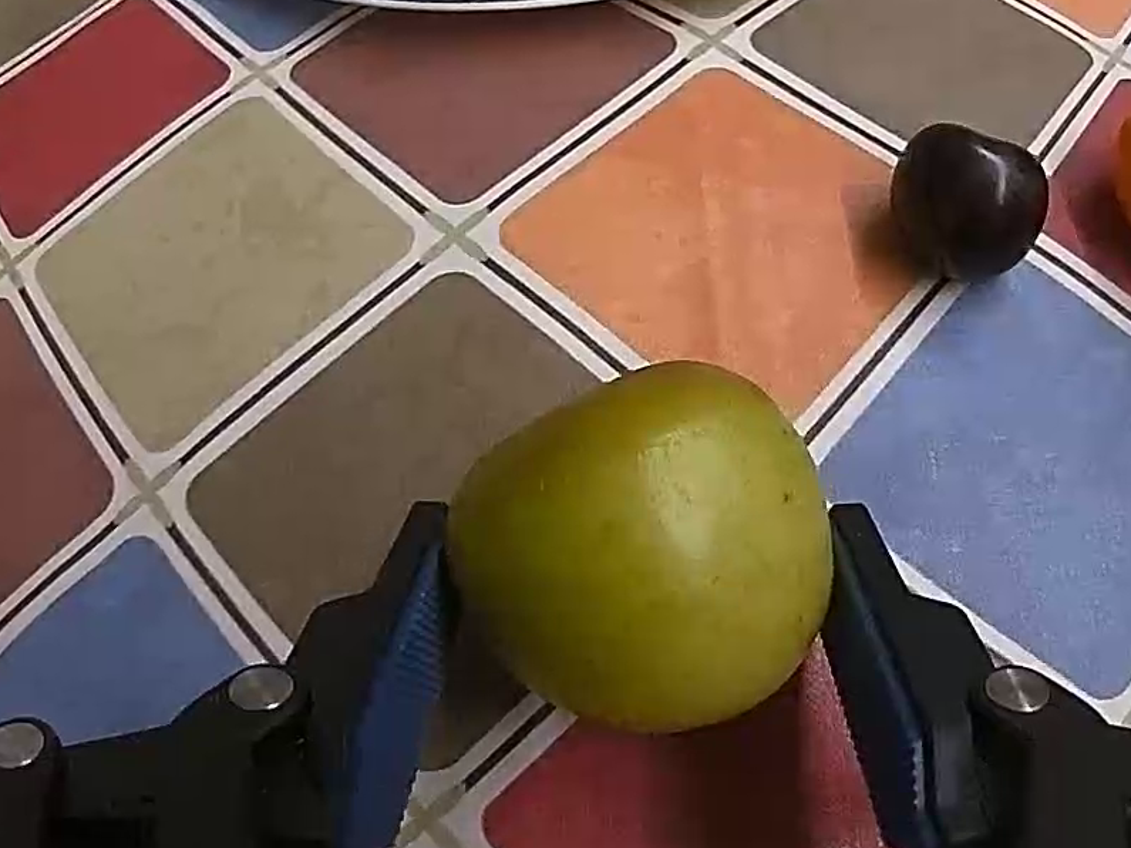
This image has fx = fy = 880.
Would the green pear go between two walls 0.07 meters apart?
yes
